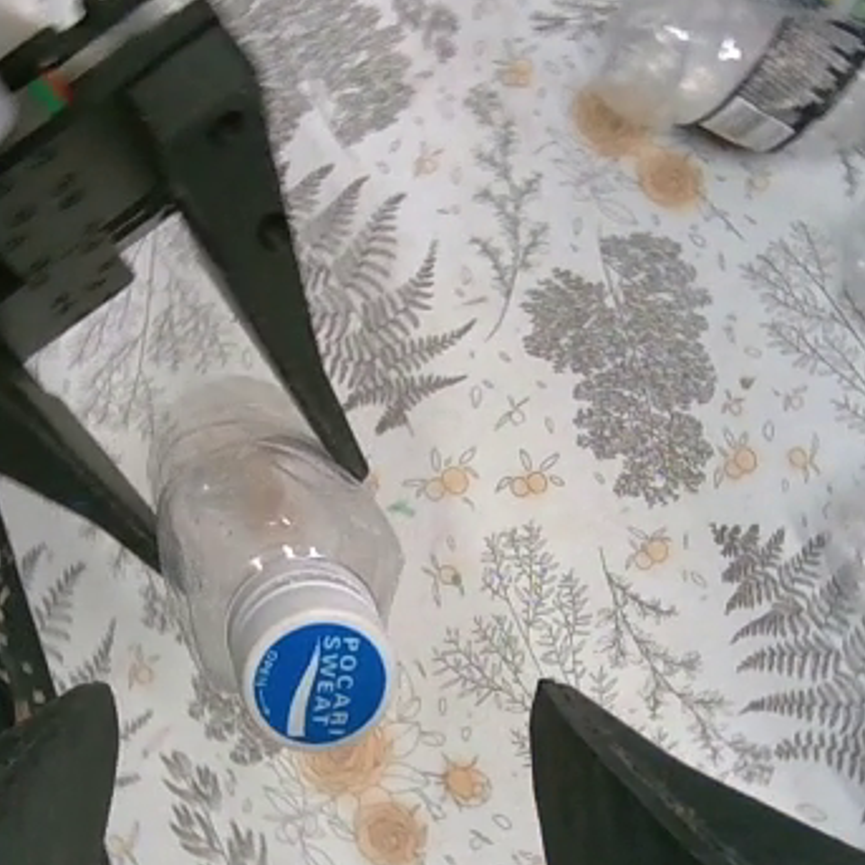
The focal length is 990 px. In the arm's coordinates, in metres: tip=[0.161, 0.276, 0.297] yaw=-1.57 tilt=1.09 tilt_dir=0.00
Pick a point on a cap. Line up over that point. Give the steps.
Cap: at (311, 651)
Going straight down, the gripper lands at: (325, 720)
Error right in the picture ≈ -0.002 m
Error up in the picture ≈ 0.012 m
Picture right, in the arm's axes = (cos(yaw), sin(yaw)) = (cos(-1.57), sin(-1.57)) = (0.001, -1.000)
Picture up, in the arm's axes = (-sin(yaw), cos(yaw)) = (1.000, 0.001)
Move = error right · picture right + error up · picture up = -0.002 · (0.001, -1.000) + 0.012 · (1.000, 0.001) = (0.012, 0.002) m
Target = tip + move = (0.161, 0.276) + (0.012, 0.002) = (0.173, 0.278) m
Distance to move = √(0.012² + 0.002²) = 0.012 m
Lined up before moving (within 0.02 m)? 0.012 < 0.02, so yes
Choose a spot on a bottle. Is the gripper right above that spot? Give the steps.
Bottle: at (283, 558)
Going straight down, the gripper lands at: (325, 720)
Error right in the picture ≈ -0.009 m
Error up in the picture ≈ 0.034 m
Picture right, in the arm's axes = (cos(yaw), sin(yaw)) = (cos(-1.57), sin(-1.57)) = (0.001, -1.000)
Picture up, in the arm's axes = (-sin(yaw), cos(yaw)) = (1.000, 0.001)
Move = error right · picture right + error up · picture up = -0.009 · (0.001, -1.000) + 0.034 · (1.000, 0.001) = (0.034, 0.009) m
Target = tip + move = (0.161, 0.276) + (0.034, 0.009) = (0.195, 0.285) m
Distance to move = √(0.034² + 0.009²) = 0.035 m
Lined up (within 0.02 m)? 0.035 ≥ 0.02, so no
